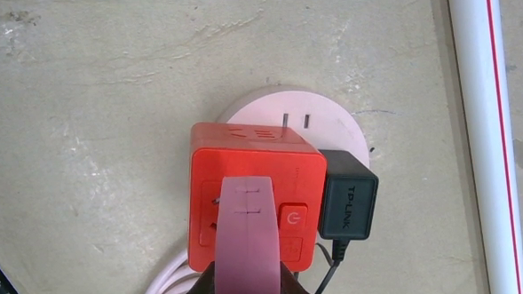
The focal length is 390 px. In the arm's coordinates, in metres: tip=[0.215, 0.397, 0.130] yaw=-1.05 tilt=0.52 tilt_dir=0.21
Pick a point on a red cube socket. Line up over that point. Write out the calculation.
Red cube socket: pixel (233, 149)
Spot straight below the gripper: (219, 179)
Gap right in the picture ≈ -0.002 m
Gap up in the picture ≈ 0.039 m
Picture right, in the arm's axes = (cos(yaw), sin(yaw)) = (cos(-1.05), sin(-1.05)) = (0.498, -0.867)
Picture up, in the arm's axes = (-sin(yaw), cos(yaw)) = (0.867, 0.498)
Move = gap right × picture right + gap up × picture up = -0.002 × (0.498, -0.867) + 0.039 × (0.867, 0.498) = (0.033, 0.021) m
Target = tip + move = (0.215, 0.397) + (0.033, 0.021) = (0.248, 0.418) m
Distance to move = √(0.033² + 0.021²) = 0.039 m
Lined up to begin with (within 0.02 m)? 0.039 ≥ 0.02, so no
